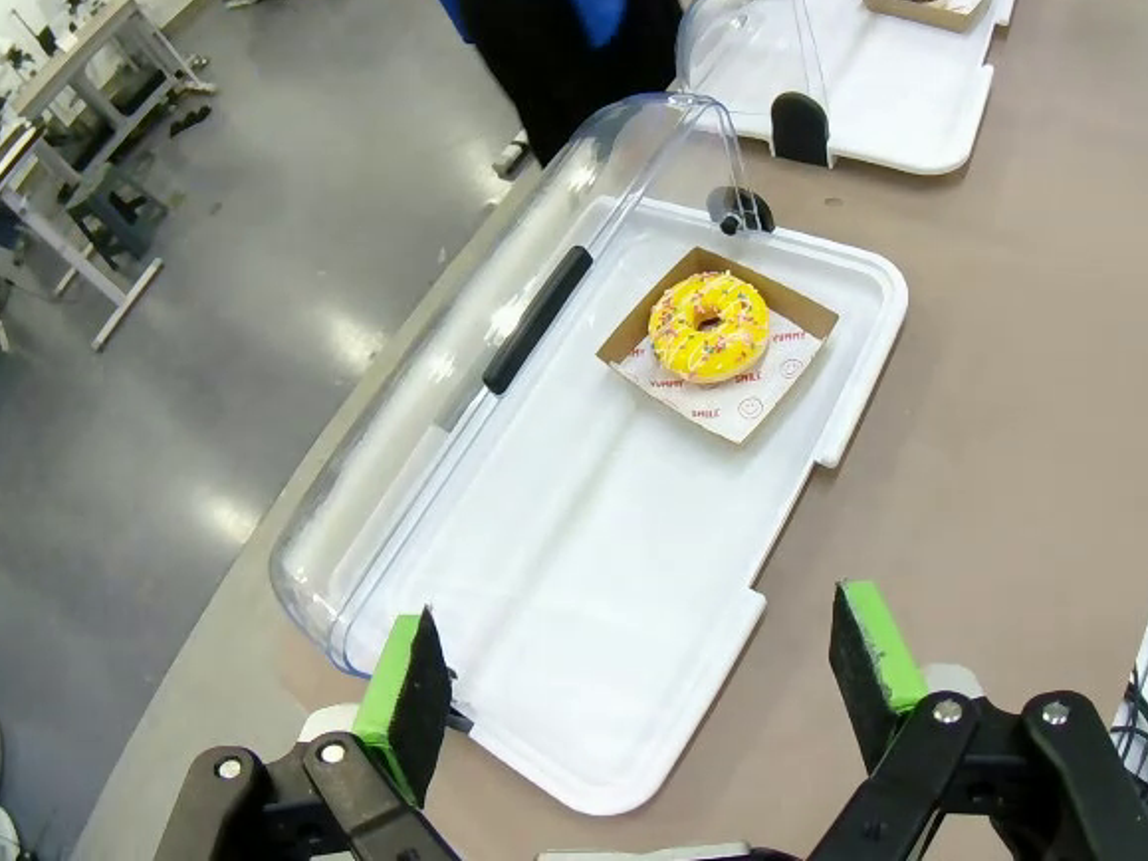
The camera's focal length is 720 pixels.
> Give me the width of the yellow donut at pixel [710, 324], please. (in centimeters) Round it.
9
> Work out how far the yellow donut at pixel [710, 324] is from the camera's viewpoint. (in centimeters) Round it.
55
